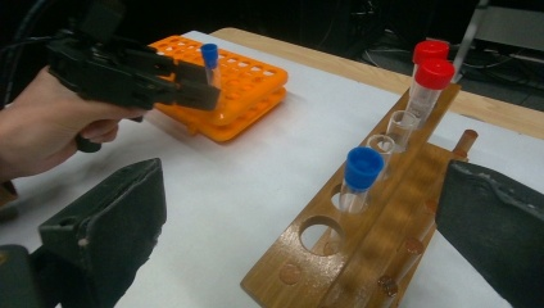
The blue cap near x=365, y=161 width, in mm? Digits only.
16
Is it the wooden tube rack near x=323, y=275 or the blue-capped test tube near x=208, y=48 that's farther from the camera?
blue-capped test tube
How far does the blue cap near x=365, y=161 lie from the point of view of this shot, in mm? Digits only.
130
